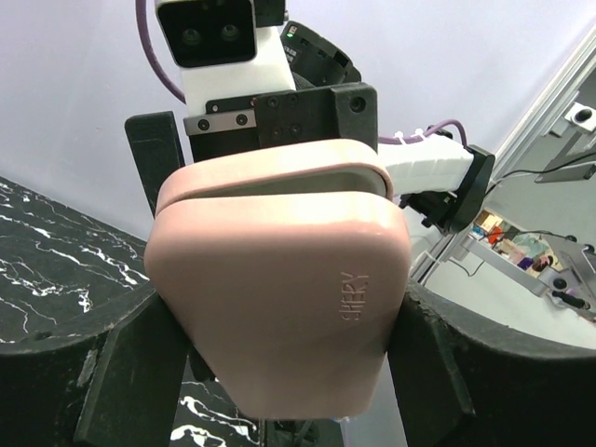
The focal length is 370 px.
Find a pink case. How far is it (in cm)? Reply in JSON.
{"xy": [280, 274], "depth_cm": 9.1}
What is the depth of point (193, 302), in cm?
10.1
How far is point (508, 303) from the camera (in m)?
2.525
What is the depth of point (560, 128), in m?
0.727
